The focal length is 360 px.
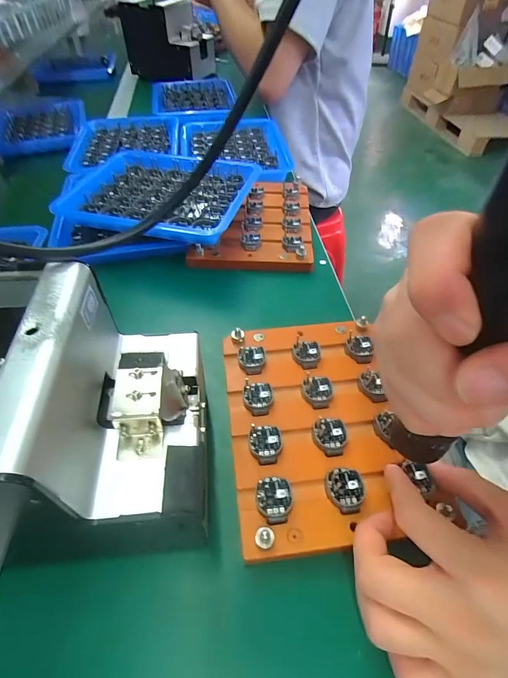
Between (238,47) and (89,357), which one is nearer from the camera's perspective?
(89,357)

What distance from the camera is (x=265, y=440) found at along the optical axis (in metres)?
0.272

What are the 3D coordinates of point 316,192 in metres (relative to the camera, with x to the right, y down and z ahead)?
(0.159, -0.370, 0.908)

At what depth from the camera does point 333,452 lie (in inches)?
10.40

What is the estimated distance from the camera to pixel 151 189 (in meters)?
0.460

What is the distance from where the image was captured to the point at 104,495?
7.29 inches

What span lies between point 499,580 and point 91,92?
52.59 inches

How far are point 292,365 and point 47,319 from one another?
7.99 inches

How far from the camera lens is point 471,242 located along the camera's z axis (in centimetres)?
12.0

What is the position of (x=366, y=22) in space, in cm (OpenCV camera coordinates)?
(22.7, -64.0, 72.4)

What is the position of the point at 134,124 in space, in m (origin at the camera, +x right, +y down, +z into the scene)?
(-0.223, -0.399, 0.668)

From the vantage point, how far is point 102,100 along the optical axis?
1.062 metres

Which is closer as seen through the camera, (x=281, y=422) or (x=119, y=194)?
(x=281, y=422)

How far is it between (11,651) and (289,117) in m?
1.010

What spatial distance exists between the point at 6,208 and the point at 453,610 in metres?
1.755

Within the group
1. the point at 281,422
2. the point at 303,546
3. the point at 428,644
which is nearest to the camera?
the point at 428,644

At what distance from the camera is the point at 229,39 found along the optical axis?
699 mm

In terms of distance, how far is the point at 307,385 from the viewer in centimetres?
30.4

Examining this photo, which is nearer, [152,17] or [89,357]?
[89,357]

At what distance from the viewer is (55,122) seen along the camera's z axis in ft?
2.563

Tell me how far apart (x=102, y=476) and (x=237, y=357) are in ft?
0.515

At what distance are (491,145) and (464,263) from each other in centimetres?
266.1

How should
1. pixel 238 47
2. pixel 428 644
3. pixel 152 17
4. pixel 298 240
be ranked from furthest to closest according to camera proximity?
pixel 152 17 → pixel 238 47 → pixel 298 240 → pixel 428 644
